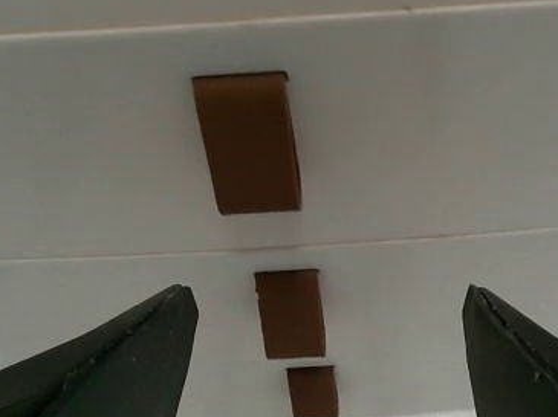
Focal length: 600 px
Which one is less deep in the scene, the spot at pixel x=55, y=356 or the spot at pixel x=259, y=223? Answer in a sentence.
Comparing the spot at pixel x=55, y=356 and the spot at pixel x=259, y=223, the smaller distance from the camera belongs to the spot at pixel x=55, y=356.
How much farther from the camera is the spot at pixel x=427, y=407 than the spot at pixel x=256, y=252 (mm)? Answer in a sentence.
How much farther the spot at pixel x=427, y=407 is than the spot at pixel x=256, y=252 from the camera: 95 mm.
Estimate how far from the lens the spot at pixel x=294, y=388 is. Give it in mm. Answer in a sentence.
The z-distance from the camera to the spot at pixel x=294, y=388 is 253 mm.
